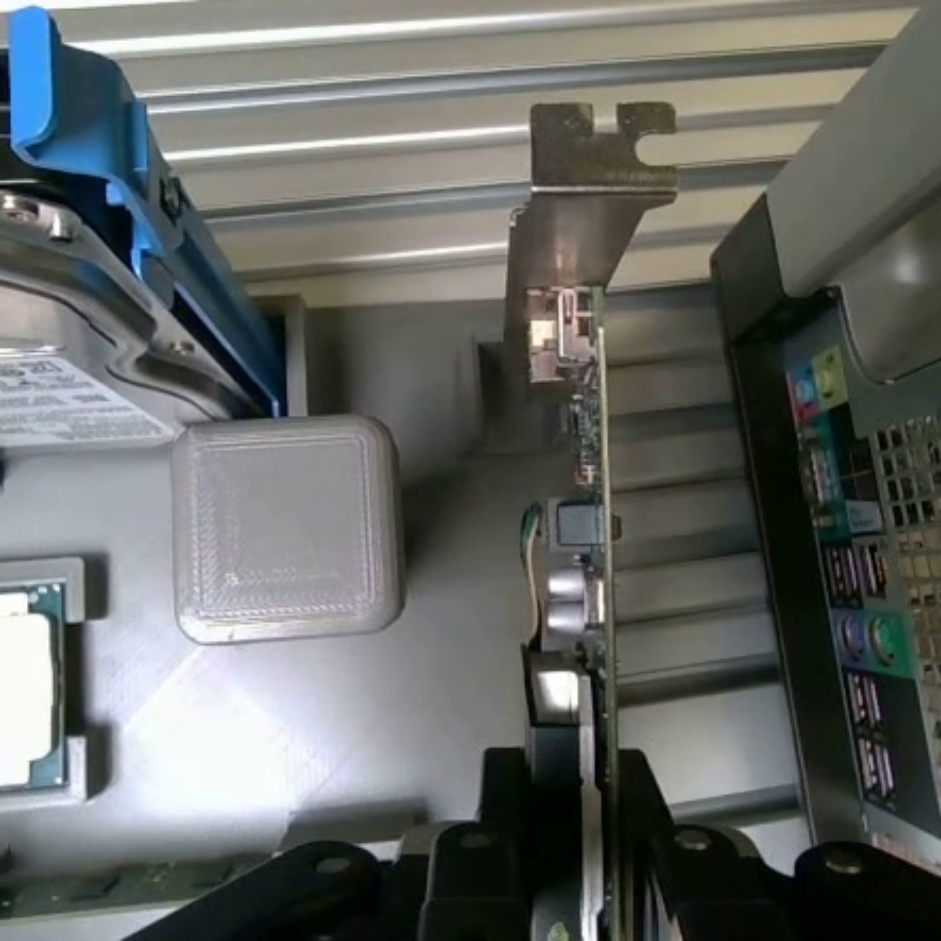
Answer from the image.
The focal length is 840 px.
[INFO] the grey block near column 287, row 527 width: 2.9 cm
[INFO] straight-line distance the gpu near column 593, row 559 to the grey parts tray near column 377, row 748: 13.6 cm
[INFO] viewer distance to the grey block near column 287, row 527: 10.8 cm
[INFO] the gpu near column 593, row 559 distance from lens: 13.2 cm
